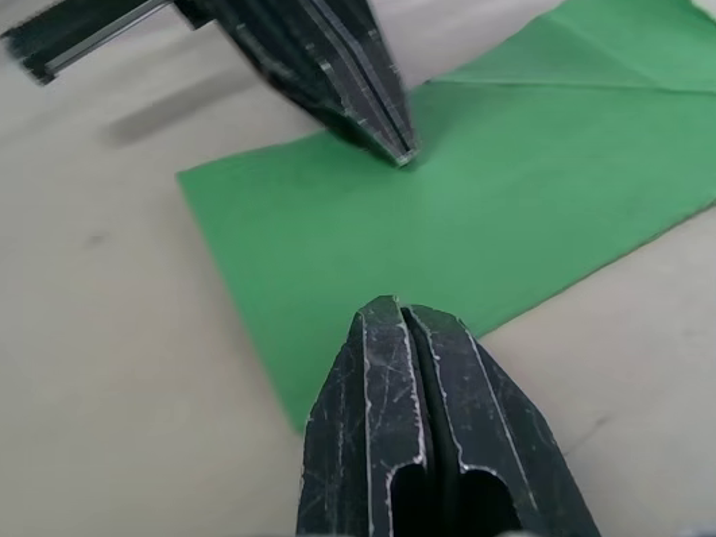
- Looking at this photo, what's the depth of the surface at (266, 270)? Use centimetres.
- 12.2 cm
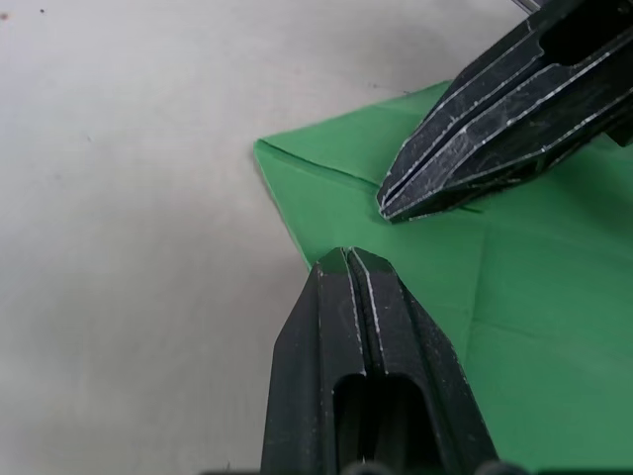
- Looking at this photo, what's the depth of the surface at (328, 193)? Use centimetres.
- 10.9 cm
